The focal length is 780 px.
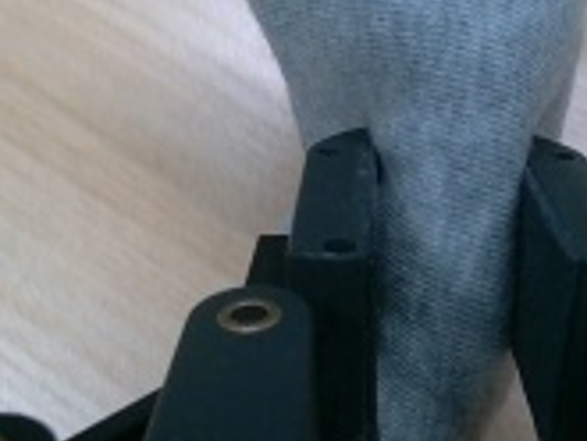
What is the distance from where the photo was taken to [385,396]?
0.302 ft

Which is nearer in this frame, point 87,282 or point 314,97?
point 314,97

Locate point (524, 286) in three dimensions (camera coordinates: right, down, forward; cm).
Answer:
(2.7, 0.8, 8.7)

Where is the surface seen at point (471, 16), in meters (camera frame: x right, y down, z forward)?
(0.018, -0.021, 0.075)

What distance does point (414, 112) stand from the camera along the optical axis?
0.269ft

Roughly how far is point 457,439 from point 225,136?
7.6 centimetres

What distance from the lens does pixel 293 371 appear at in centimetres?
6.3

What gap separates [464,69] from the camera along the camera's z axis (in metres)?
0.078

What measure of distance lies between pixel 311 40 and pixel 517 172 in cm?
2.8

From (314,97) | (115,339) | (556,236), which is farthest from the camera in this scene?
(115,339)

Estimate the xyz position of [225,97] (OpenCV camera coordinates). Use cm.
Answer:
(-1.2, -2.4, 14.9)

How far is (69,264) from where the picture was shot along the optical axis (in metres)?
0.142

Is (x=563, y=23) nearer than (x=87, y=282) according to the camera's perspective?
Yes

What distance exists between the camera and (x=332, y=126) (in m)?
0.096

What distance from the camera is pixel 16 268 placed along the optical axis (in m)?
0.143

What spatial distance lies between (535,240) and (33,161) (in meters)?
0.101

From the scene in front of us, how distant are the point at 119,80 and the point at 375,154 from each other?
0.263 feet

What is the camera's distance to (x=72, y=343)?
0.137 meters

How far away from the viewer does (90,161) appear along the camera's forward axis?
0.148m

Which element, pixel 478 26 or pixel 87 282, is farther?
pixel 87 282

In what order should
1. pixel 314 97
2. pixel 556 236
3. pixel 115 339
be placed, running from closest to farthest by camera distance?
pixel 556 236
pixel 314 97
pixel 115 339
